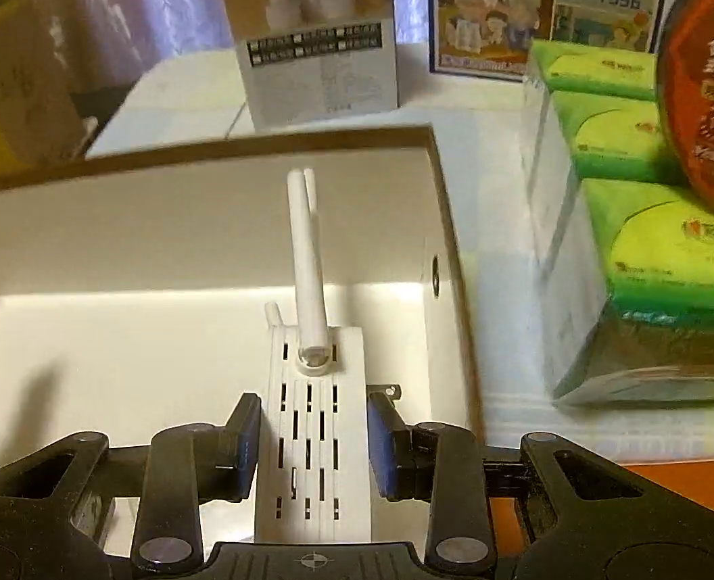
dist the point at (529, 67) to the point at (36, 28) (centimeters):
105.4
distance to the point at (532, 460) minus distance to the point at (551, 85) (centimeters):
-20.4
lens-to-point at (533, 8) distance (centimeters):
39.3
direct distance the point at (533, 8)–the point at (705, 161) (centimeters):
27.8
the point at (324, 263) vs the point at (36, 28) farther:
point at (36, 28)
